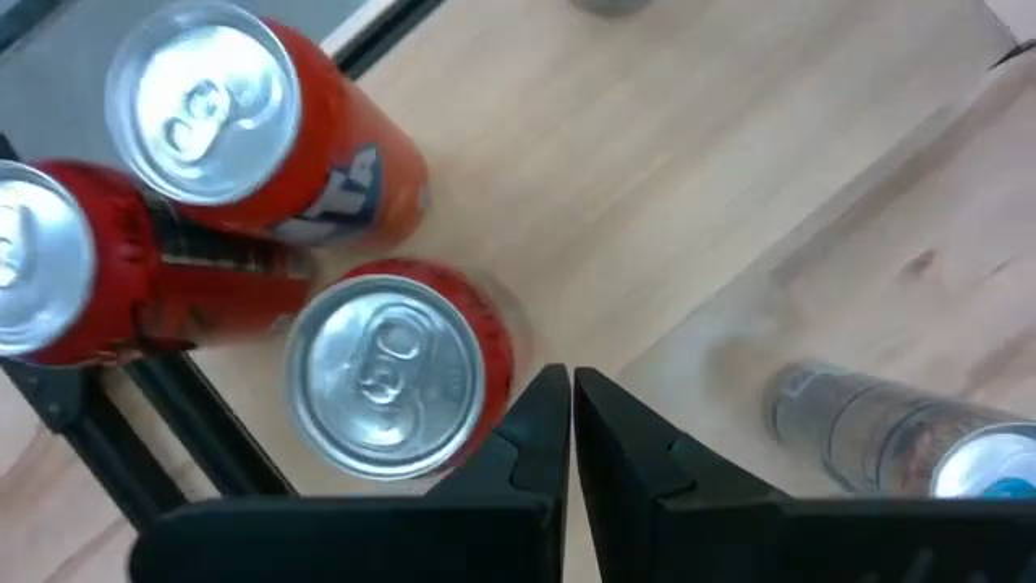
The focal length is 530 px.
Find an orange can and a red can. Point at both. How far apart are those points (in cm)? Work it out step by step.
Orange can: pixel (250, 135), depth ≈ 13.9 cm
Red can: pixel (127, 282), depth ≈ 15.0 cm
Difference in the image plane ≈ 5.7 cm
Depth difference = 15.0 − 13.9 = 1.1 cm
Total distance = √(difference in the image plane² + depth difference²) = √(5.7² + 1.1²) = 5.8 cm
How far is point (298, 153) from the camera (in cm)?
14.2
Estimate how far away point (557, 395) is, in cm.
8.8
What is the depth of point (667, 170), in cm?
25.0
